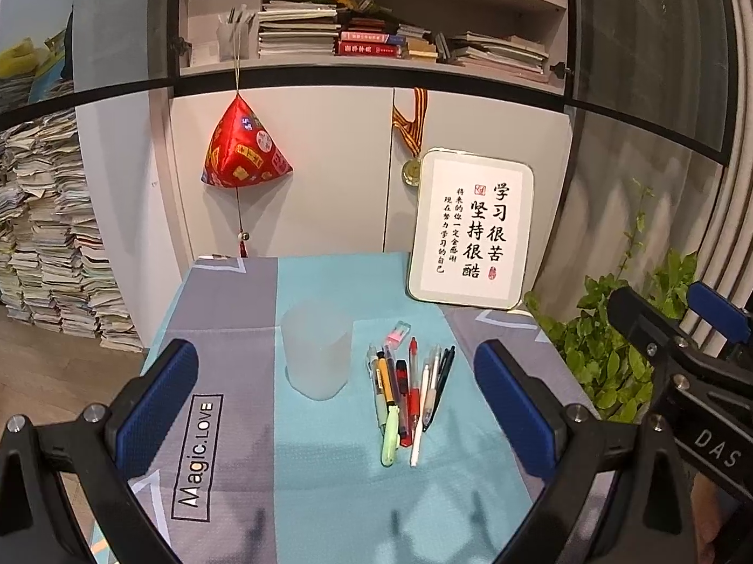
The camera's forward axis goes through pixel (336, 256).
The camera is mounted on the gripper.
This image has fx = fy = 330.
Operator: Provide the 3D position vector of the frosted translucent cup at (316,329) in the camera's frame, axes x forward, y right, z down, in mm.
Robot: (350, -26, 89)
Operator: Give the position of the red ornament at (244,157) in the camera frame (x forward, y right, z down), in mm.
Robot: (590, -182, -171)
